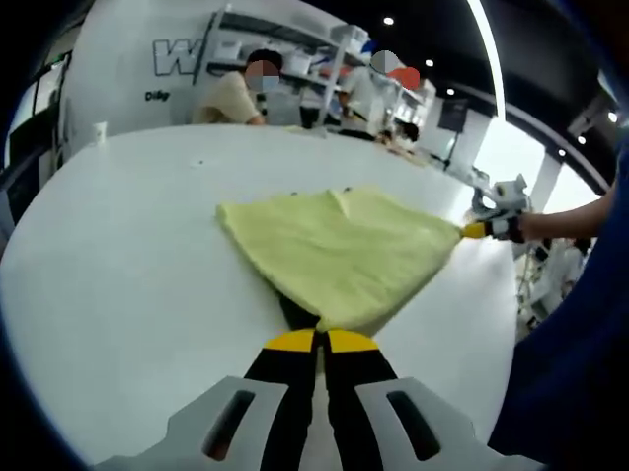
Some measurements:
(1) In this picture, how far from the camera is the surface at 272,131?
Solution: Its depth is about 85.1 cm.
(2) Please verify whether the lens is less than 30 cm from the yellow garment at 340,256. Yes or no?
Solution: Yes
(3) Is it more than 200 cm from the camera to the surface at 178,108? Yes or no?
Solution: No
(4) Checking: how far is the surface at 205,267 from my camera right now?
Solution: It's about 17.8 cm away.
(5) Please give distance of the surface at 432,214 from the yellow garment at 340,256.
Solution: About 37.4 cm, straight-line.
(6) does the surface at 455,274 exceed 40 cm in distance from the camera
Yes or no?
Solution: No
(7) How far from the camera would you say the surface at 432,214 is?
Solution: Looks like 45.9 cm.
